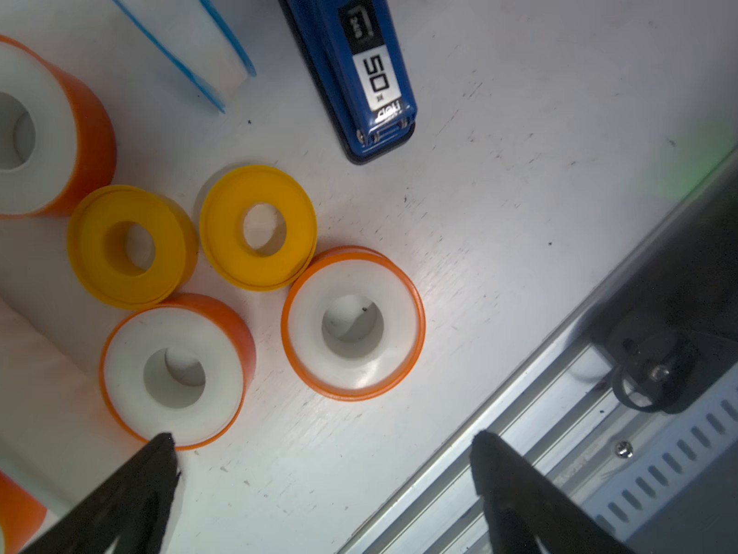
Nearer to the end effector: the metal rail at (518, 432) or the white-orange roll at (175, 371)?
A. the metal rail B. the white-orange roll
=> B.
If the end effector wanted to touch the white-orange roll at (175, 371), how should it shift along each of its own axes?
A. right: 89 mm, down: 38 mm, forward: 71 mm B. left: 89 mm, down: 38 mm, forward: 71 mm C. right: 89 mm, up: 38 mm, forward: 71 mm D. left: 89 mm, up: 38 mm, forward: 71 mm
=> B.
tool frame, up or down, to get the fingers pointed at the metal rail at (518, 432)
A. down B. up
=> A.
